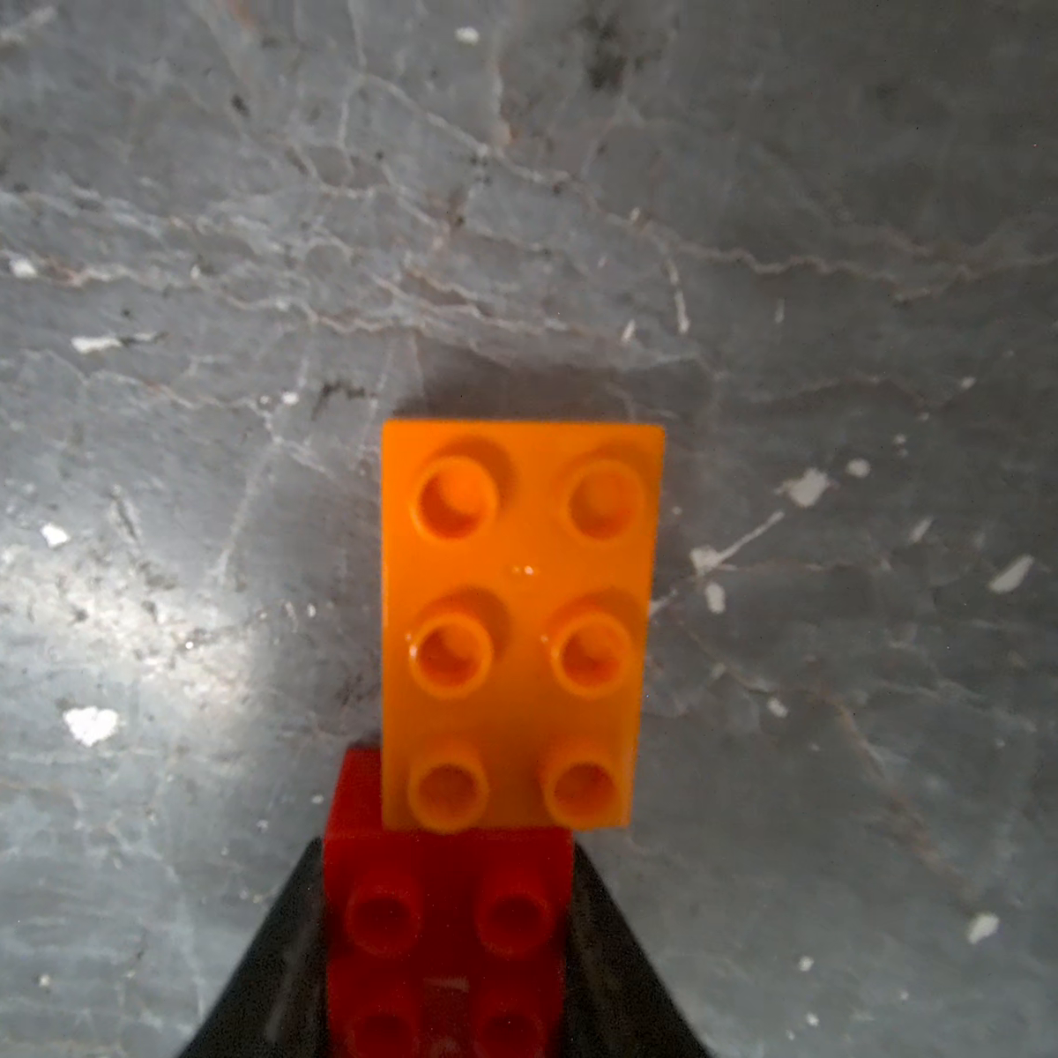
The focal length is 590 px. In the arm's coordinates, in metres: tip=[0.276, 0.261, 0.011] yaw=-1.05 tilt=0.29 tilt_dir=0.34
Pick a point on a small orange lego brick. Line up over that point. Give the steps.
Small orange lego brick: at (519, 509)
Going straight down, the gripper lands at: (457, 869)
Offset right in the image ~ 0.005 m
Offset up in the image ~ 0.057 m
Image right, in the arm's axes = (cos(yaw), sin(yaw)) = (cos(-1.05), sin(-1.05)) = (0.498, -0.867)
Image up, in the arm's axes = (-sin(yaw), cos(yaw)) = (0.867, 0.498)
Move = offset right * image right + offset up * image up = 0.005 * (0.498, -0.867) + 0.057 * (0.867, 0.498) = (0.052, 0.024) m
Goal = tip + move = (0.276, 0.261) + (0.052, 0.024) = (0.328, 0.285) m
Length of the move = sqrt(0.052**2 + 0.024**2) = 0.057 m
Lined up before the move (within 0.02 m)? 0.057 >= 0.02, so no
